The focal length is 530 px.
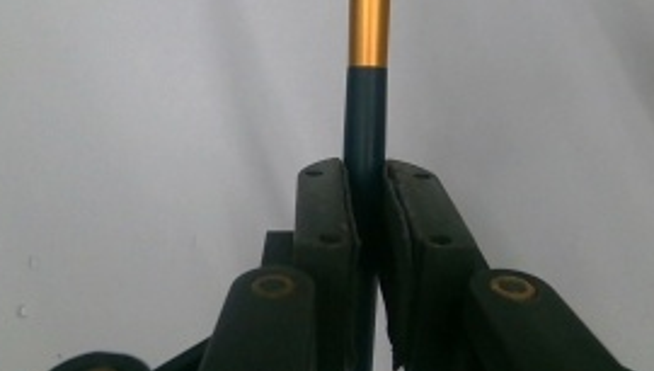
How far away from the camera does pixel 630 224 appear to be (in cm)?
15.5

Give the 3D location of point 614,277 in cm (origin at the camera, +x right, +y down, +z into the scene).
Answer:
(8.4, 2.7, 15.3)

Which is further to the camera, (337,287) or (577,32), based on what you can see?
(577,32)

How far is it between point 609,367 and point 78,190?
0.150m

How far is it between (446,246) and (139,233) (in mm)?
112

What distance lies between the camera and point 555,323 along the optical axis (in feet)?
0.211

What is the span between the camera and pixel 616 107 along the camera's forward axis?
0.159m

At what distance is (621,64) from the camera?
161mm

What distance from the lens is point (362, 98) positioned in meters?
0.087

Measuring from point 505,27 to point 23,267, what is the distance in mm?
165

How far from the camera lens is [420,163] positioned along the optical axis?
0.159m

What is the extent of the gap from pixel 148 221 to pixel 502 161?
0.355 feet

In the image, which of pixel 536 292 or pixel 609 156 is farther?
pixel 609 156

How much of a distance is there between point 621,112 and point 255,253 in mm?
118

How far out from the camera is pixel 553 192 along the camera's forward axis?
0.514 feet

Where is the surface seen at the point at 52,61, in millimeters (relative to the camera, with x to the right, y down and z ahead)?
(-87, -39, 166)

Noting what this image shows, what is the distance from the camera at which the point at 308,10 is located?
0.166 metres

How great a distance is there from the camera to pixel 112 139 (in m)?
0.162

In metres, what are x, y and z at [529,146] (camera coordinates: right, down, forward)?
(0.061, -0.012, 0.159)

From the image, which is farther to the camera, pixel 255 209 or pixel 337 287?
pixel 255 209
